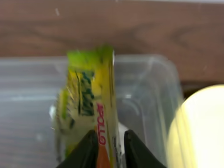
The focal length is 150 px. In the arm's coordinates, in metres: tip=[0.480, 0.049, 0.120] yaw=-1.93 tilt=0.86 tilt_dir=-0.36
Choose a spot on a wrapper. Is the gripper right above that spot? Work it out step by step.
Wrapper: at (90, 91)
Spot straight below the gripper: (107, 144)
Offset right in the picture ~ -0.013 m
Offset up in the picture ~ 0.032 m
Picture right, in the arm's axes = (cos(yaw), sin(yaw)) = (cos(-1.93), sin(-1.93)) = (-0.352, -0.936)
Picture up, in the arm's axes = (-sin(yaw), cos(yaw)) = (0.936, -0.352)
Move = offset right * picture right + offset up * picture up = -0.013 * (-0.352, -0.936) + 0.032 * (0.936, -0.352) = (0.035, 0.001) m
Target = tip + move = (0.480, 0.049) + (0.035, 0.001) = (0.515, 0.050) m
Length of the move = sqrt(0.035**2 + 0.001**2) = 0.035 m
Lined up (within 0.02 m)? 0.035 >= 0.02, so no
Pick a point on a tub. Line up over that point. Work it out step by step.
Tub: at (6, 105)
Spot straight below the gripper: (107, 144)
Offset right in the picture ~ -0.158 m
Offset up in the picture ~ 0.054 m
Picture right, in the arm's axes = (cos(yaw), sin(yaw)) = (cos(-1.93), sin(-1.93)) = (-0.352, -0.936)
Picture up, in the arm's axes = (-sin(yaw), cos(yaw)) = (0.936, -0.352)
Move = offset right * picture right + offset up * picture up = -0.158 * (-0.352, -0.936) + 0.054 * (0.936, -0.352) = (0.106, 0.129) m
Target = tip + move = (0.480, 0.049) + (0.106, 0.129) = (0.586, 0.178) m
Length of the move = sqrt(0.106**2 + 0.129**2) = 0.167 m
Already lined up (within 0.02 m)? 0.167 >= 0.02, so no
